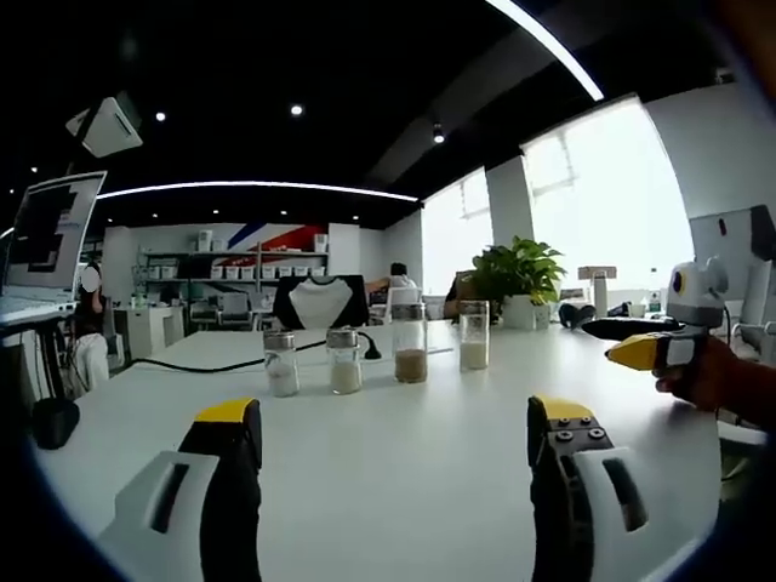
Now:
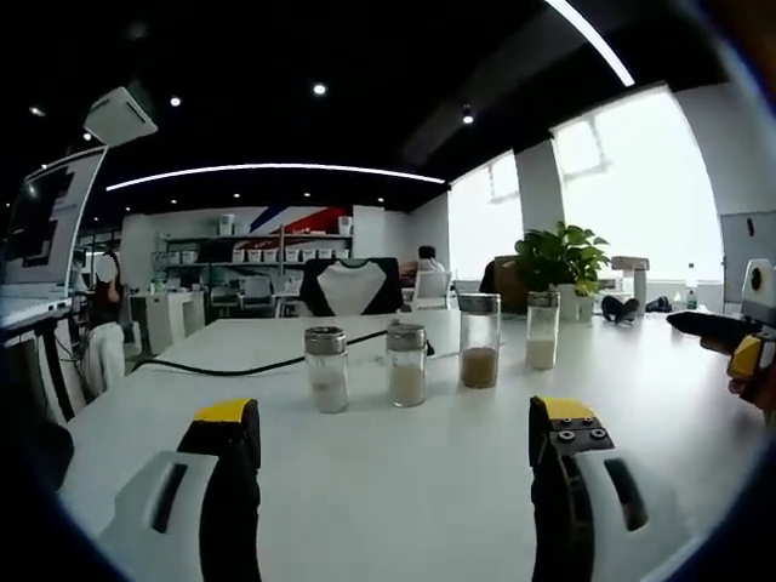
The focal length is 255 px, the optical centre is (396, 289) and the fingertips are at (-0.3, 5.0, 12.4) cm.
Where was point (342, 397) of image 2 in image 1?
[293, 384]
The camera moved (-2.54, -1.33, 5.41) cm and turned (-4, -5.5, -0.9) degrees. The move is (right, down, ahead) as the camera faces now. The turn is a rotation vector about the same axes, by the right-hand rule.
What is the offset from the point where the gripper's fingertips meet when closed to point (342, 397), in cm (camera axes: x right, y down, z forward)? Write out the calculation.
Same point in image 1: (293, 384)
Lens distortion: too large to triangulate
Depth ≈ 25.6 cm
Right of the camera ≈ -5.8 cm
Down from the camera ≈ 11.7 cm
Offset = (right, down, depth) - fingertips = (-5.8, 11.7, 25.6) - (-0.3, 5.0, 12.4) = (-5.5, 6.7, 13.2) cm
Between the fingers? no
